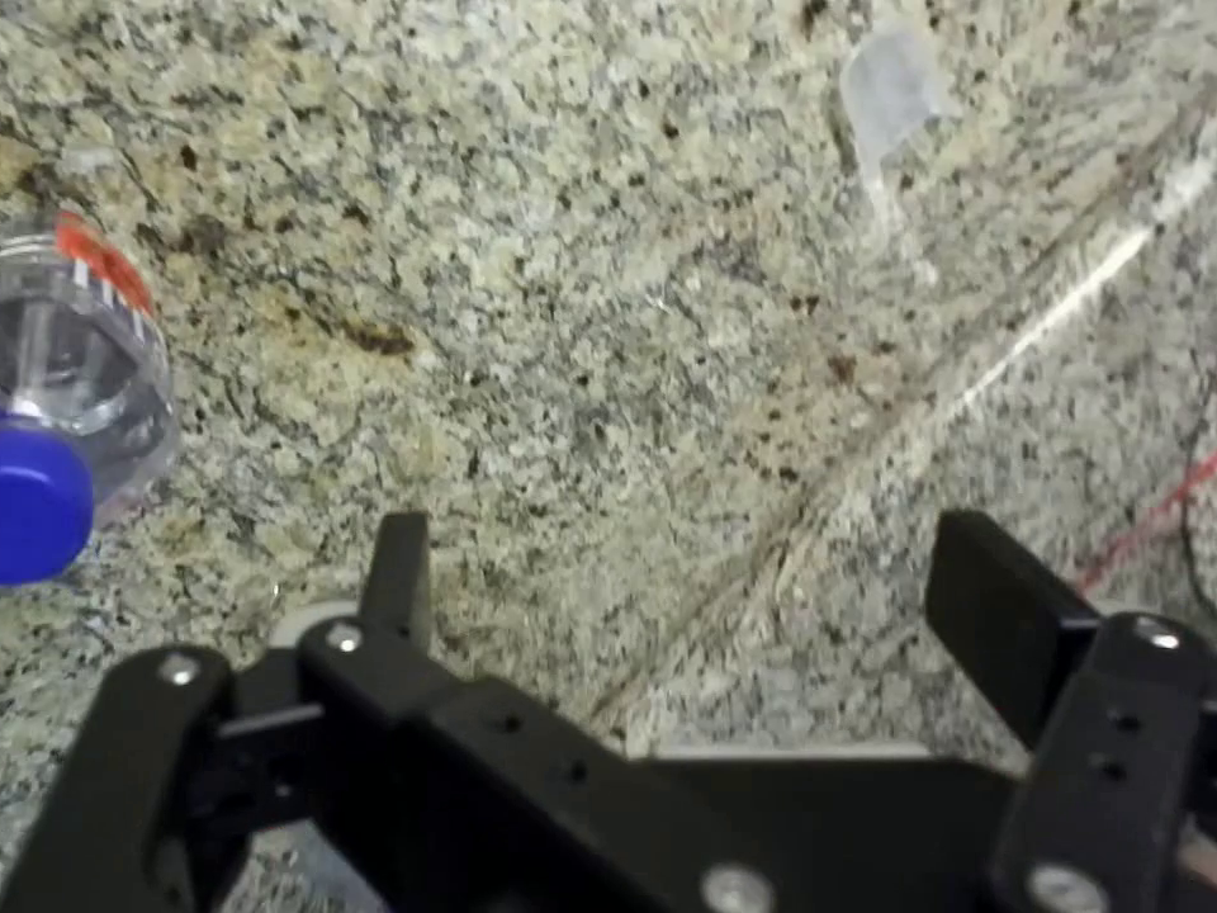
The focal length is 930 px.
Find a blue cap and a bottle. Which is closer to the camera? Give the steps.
Blue cap: pixel (15, 479), depth ≈ 19.2 cm
Bottle: pixel (15, 394), depth ≈ 22.9 cm
Depths: 19.2 < 22.9
Closer: blue cap
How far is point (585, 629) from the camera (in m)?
0.460
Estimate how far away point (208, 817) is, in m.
0.108
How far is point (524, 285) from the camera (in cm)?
40.9
